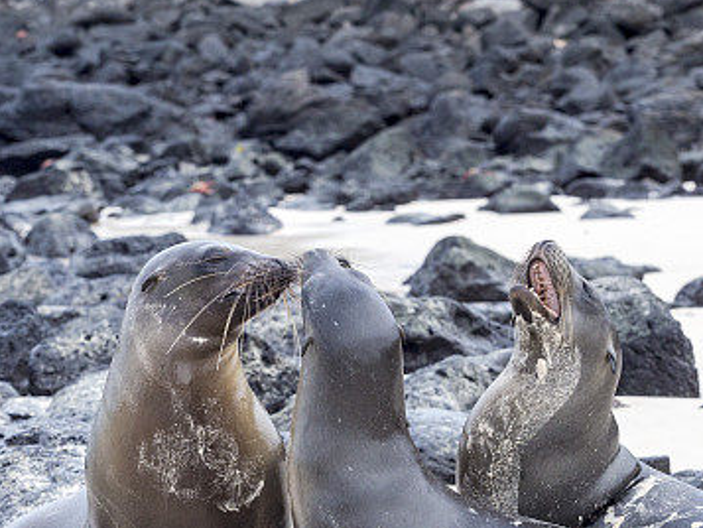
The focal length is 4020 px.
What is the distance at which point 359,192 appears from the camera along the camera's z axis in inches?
1224

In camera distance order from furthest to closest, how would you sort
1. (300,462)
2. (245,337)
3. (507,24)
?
(507,24)
(245,337)
(300,462)

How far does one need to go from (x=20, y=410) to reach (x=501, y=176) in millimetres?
15022

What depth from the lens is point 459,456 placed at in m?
9.87

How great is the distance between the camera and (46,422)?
1387 centimetres

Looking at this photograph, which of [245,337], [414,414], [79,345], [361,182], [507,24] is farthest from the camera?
[507,24]

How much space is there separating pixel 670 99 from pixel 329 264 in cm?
2765

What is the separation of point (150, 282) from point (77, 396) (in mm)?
5689

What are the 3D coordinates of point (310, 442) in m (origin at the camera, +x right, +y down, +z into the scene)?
(-0.09, 0.38, 8.64)

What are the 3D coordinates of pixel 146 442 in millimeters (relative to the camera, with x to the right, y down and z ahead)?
(-484, 421, 9502)

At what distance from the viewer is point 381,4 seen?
48.9m

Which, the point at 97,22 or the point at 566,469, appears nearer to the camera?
the point at 566,469

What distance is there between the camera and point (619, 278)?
55.9 feet

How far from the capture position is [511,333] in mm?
18229

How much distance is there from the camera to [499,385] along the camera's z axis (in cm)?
971

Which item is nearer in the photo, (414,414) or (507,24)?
(414,414)

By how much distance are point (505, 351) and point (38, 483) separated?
13.9 feet

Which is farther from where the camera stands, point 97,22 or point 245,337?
point 97,22

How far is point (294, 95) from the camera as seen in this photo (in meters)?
37.0

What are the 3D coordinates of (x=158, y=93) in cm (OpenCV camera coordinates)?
(-197, -174, 4108)

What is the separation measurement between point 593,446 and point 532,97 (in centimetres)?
2884

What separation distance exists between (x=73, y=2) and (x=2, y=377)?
39.5 metres

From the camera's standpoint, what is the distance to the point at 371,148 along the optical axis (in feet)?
111
